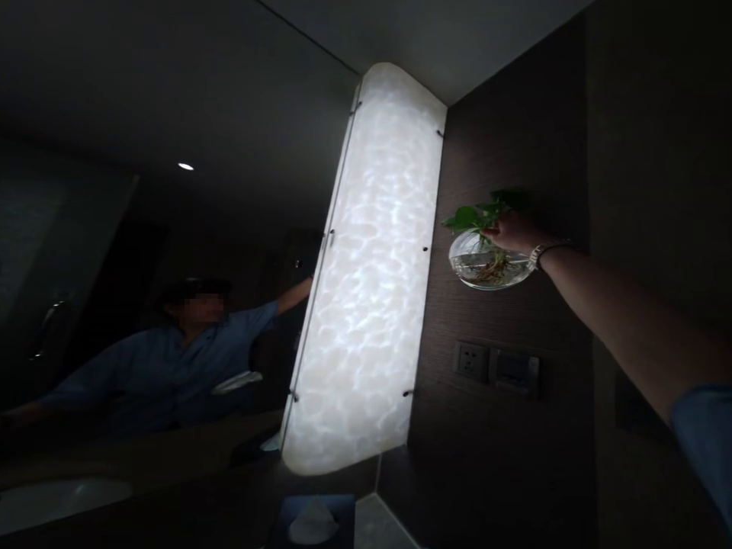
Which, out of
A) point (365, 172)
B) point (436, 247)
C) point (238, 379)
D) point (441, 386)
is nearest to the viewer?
point (441, 386)

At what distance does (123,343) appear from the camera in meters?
0.962

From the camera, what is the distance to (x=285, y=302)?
3.883ft

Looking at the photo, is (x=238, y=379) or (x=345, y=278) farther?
(x=238, y=379)

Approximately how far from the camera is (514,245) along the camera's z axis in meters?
0.318

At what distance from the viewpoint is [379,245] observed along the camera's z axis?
1.866 ft

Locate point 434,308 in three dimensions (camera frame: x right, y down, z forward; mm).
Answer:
(173, 114, 587)

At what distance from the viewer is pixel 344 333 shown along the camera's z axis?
513mm

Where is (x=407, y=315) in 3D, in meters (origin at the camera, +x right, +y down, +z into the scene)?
(0.105, 0.134, 0.592)

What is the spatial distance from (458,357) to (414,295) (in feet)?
0.696

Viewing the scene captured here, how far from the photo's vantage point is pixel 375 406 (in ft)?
1.741

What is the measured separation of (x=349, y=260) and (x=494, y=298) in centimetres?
32.4

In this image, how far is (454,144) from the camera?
2.212ft

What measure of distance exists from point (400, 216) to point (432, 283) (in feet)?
0.808

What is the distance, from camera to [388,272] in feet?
1.880

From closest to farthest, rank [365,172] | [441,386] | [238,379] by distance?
[441,386] < [365,172] < [238,379]

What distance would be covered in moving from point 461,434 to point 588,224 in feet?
1.811

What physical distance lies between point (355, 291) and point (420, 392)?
0.364 meters

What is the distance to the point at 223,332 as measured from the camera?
3.369 ft

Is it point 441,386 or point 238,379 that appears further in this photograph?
point 238,379

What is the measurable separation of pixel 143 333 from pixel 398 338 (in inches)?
36.88

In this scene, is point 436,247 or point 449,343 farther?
point 436,247

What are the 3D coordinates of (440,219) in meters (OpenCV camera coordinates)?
(0.209, -0.206, 0.649)
